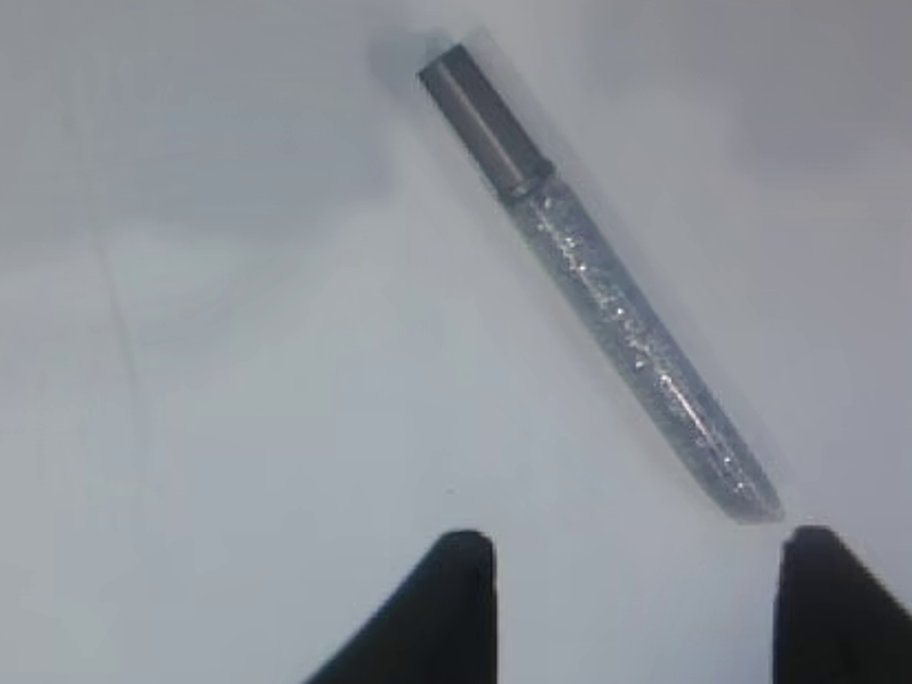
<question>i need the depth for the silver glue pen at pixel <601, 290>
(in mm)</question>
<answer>roughly 236 millimeters</answer>
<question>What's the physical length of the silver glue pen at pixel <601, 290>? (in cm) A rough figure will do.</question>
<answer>roughly 13 centimeters</answer>
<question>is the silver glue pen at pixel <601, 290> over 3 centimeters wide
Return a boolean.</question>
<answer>false</answer>
